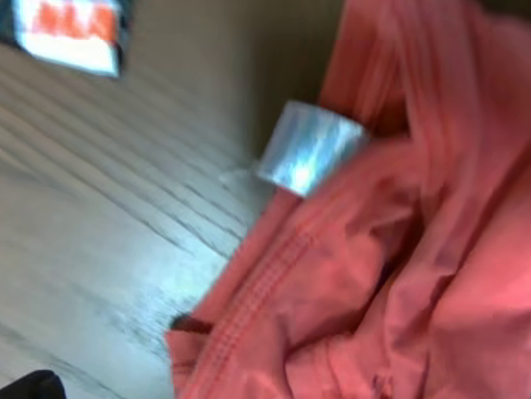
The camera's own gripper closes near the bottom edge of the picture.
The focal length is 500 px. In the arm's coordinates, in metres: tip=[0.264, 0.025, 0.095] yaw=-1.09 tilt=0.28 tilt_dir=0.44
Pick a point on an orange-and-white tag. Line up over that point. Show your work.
Orange-and-white tag: pixel (66, 19)
Spot straight below the gripper: (294, 262)
Offset right in the image ≈ -0.078 m
Offset up in the image ≈ 0.086 m
Image right, in the arm's axes = (cos(yaw), sin(yaw)) = (cos(-1.09), sin(-1.09)) = (0.462, -0.887)
Image up, in the arm's axes = (-sin(yaw), cos(yaw)) = (0.887, 0.462)
Move = offset right · image right + offset up · image up = -0.078 · (0.462, -0.887) + 0.086 · (0.887, 0.462) = (0.040, 0.109) m
New position = tip + move = (0.264, 0.025) + (0.040, 0.109) = (0.304, 0.134) m
Distance to move = √(0.040² + 0.109²) = 0.116 m
Lined up already (within 0.02 m)? 0.116 ≥ 0.02, so no
